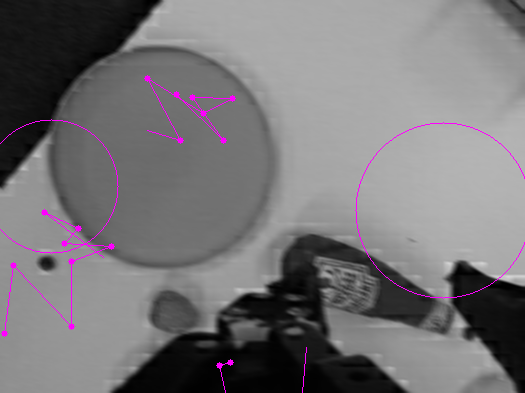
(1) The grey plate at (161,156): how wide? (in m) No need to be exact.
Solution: 0.24 m
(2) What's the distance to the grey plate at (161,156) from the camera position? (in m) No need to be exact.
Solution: 0.55 m
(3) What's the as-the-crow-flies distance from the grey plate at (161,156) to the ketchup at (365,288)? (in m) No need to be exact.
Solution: 0.26 m
